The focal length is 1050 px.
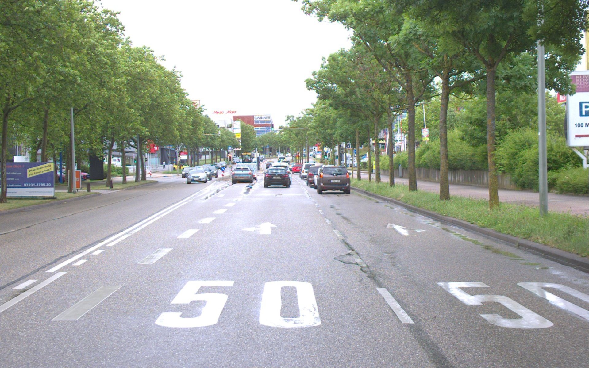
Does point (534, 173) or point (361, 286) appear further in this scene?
point (534, 173)

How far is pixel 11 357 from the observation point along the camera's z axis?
27.1 feet

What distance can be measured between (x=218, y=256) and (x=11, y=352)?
29.3 ft

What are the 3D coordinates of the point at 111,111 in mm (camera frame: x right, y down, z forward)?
(-12270, -4648, 71264)

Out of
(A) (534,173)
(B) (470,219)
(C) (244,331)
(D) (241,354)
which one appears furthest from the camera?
(A) (534,173)

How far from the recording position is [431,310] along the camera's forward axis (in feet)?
36.2

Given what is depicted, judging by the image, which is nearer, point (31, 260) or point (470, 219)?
point (31, 260)

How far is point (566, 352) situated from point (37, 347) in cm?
436

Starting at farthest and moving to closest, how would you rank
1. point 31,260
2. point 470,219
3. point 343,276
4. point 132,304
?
1. point 470,219
2. point 31,260
3. point 343,276
4. point 132,304

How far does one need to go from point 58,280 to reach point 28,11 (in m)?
18.6

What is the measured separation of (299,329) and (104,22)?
51594 mm

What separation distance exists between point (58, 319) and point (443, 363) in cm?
415

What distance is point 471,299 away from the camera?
12.0m

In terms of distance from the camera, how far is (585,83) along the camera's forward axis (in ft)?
137

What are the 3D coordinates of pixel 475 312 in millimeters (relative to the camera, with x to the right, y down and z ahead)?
(1913, 1370, 11010)

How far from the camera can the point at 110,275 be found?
47.4 feet

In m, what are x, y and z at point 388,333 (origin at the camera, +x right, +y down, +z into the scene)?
(0.87, 1.39, 9.58)

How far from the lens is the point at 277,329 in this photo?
9.71 meters

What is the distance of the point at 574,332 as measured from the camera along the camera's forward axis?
9.59m

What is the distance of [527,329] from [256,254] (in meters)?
8.42

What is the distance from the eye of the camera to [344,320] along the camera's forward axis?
10.4 meters

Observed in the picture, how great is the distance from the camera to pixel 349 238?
21664mm

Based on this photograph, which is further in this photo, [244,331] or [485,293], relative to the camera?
[485,293]
